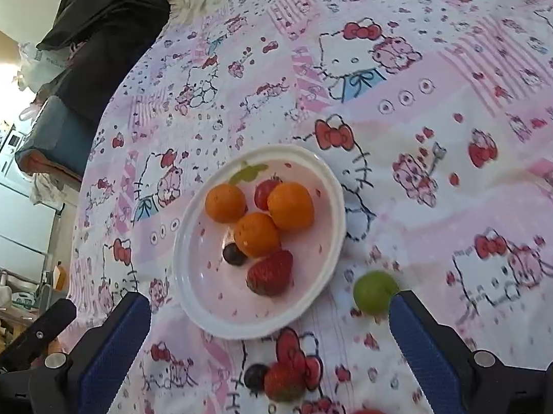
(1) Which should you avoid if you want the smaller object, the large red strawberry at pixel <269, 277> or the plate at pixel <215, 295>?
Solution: the plate
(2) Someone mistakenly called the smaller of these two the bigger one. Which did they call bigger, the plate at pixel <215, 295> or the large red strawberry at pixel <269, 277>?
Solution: the large red strawberry
